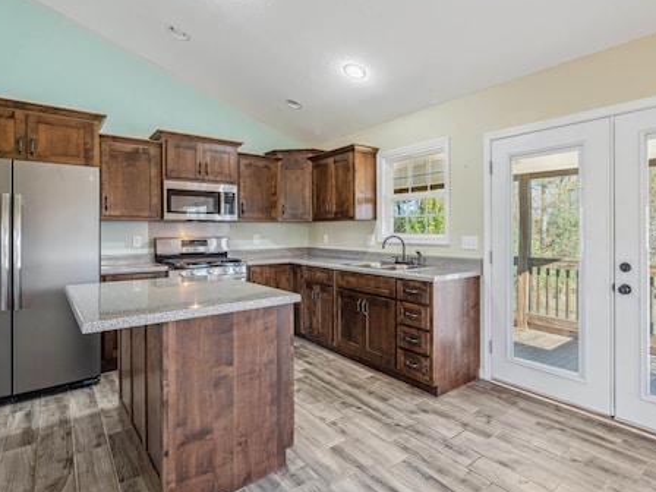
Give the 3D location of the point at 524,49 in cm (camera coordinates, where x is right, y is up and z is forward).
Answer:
(142, 142, 250)

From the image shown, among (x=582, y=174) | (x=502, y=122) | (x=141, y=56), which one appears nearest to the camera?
(x=582, y=174)

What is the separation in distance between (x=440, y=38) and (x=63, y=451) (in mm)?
3612

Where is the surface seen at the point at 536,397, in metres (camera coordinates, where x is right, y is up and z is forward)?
(1.61, -1.16, 2.81)

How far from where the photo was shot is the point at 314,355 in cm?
409

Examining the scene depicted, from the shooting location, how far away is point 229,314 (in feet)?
6.50

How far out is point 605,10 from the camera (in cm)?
202

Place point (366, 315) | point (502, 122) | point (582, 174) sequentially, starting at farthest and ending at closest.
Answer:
point (366, 315) > point (502, 122) > point (582, 174)

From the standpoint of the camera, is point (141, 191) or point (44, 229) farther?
point (141, 191)

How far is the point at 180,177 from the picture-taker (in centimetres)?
426

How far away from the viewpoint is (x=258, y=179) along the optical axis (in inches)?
192

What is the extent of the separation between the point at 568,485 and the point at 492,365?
4.34 ft

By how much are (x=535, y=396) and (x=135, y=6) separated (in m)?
4.66

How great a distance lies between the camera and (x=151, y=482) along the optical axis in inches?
86.1

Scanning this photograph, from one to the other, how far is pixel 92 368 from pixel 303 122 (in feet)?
10.7

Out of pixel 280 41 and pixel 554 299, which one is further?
pixel 280 41

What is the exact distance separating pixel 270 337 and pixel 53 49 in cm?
389

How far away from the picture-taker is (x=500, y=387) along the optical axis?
3.05 metres

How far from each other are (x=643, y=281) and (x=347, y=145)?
10.4 ft

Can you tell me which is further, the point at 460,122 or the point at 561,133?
the point at 460,122

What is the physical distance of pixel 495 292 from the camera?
3075 mm

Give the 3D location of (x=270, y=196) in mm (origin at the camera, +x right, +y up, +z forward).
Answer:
(-687, 634, 4959)

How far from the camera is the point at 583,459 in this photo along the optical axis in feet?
6.71
